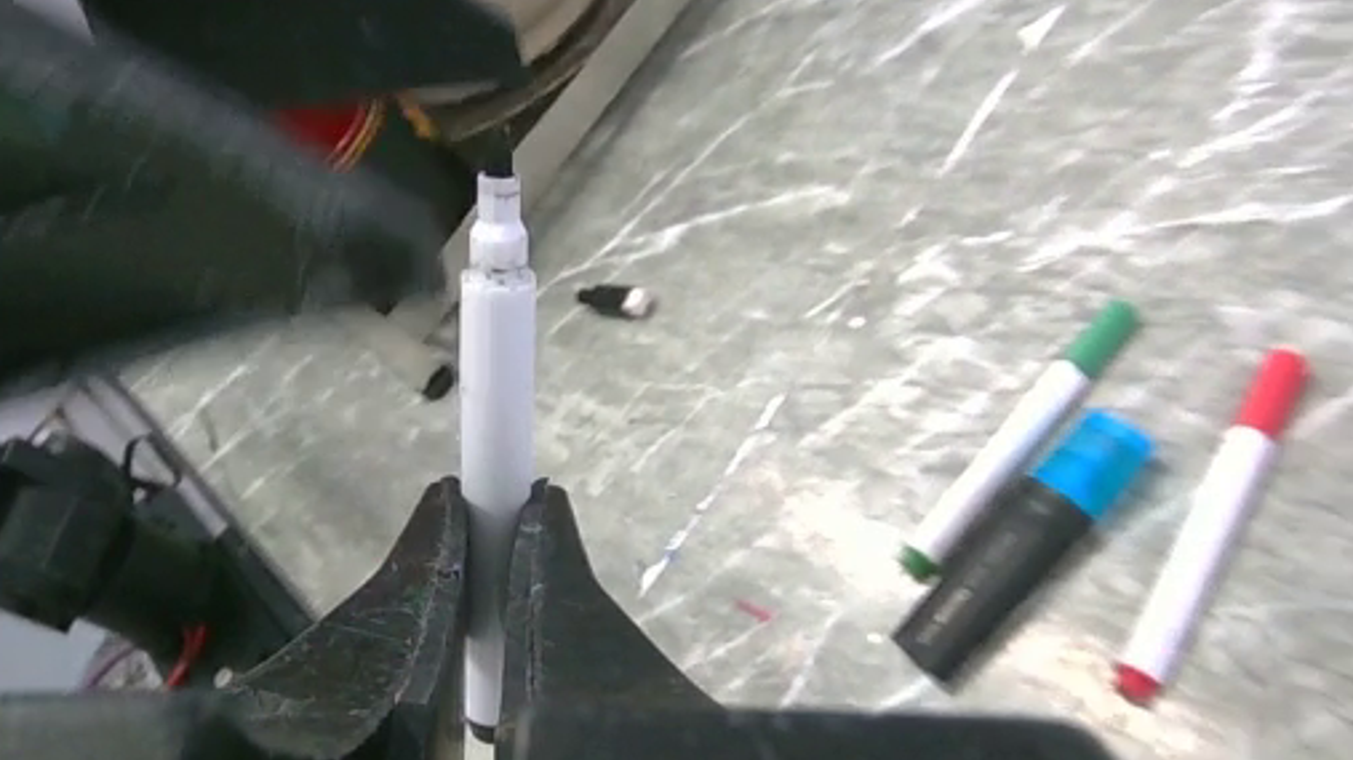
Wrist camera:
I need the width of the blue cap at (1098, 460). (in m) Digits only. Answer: 0.032
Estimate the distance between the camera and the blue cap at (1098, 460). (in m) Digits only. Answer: 0.345
